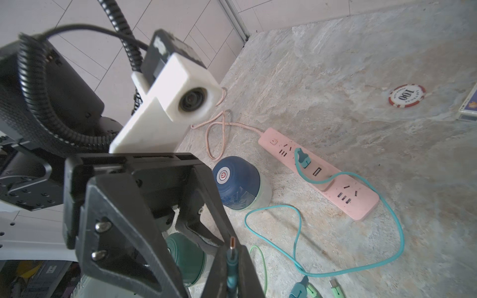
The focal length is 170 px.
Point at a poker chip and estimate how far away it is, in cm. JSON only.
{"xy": [406, 94], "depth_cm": 26.9}
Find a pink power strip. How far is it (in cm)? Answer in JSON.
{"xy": [317, 173], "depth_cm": 23.6}
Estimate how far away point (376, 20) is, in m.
0.358
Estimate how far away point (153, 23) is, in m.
0.548
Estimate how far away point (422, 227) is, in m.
0.208
